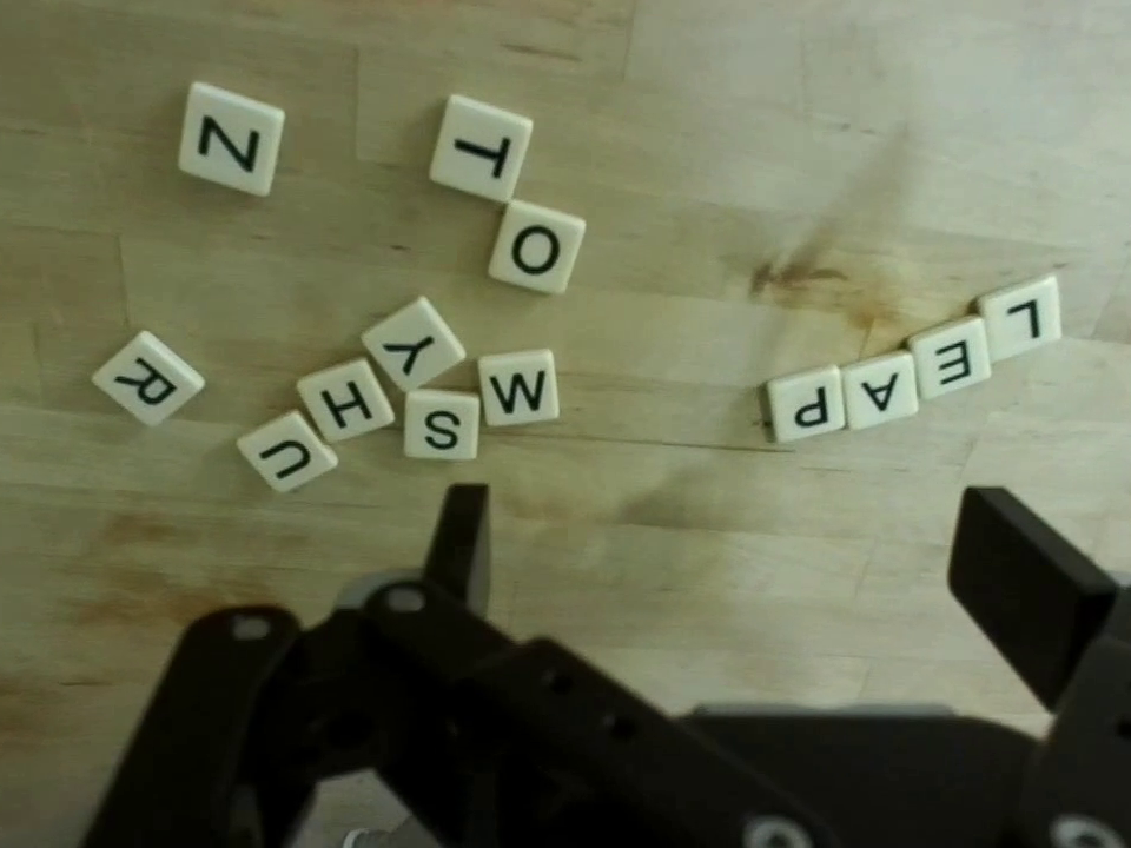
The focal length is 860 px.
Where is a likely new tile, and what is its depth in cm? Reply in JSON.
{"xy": [541, 233], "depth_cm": 19.7}
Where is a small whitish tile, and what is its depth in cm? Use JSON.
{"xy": [143, 378], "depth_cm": 20.6}
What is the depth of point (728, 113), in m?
0.191
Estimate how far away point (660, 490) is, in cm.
24.0
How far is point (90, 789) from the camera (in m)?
0.283
